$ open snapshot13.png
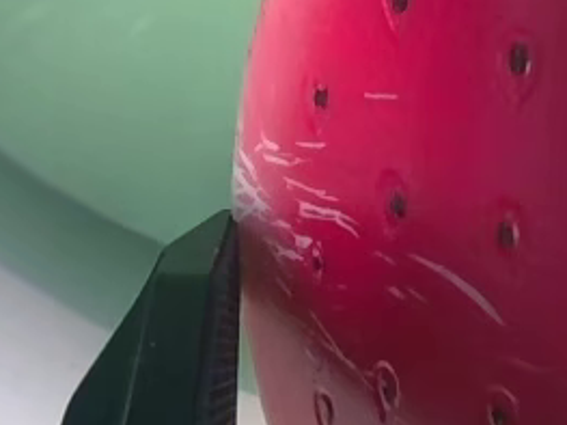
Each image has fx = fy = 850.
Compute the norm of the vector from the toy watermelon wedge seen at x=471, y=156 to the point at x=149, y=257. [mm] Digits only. 90
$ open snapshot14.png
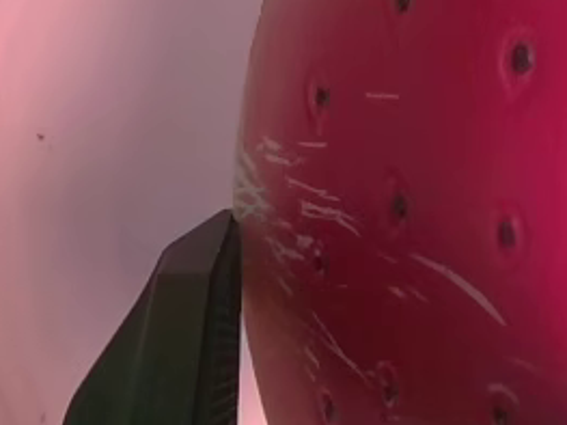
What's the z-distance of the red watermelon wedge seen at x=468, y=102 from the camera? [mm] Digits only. 83
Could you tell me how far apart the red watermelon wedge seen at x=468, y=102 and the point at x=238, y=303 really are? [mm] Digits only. 47
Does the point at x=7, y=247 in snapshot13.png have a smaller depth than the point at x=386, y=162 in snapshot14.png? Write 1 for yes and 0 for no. 0
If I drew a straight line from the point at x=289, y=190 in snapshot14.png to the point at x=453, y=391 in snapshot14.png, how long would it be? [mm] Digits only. 34
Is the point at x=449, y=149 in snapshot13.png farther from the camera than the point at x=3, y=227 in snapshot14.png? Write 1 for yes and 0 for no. 0
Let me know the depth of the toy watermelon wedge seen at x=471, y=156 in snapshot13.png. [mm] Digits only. 84
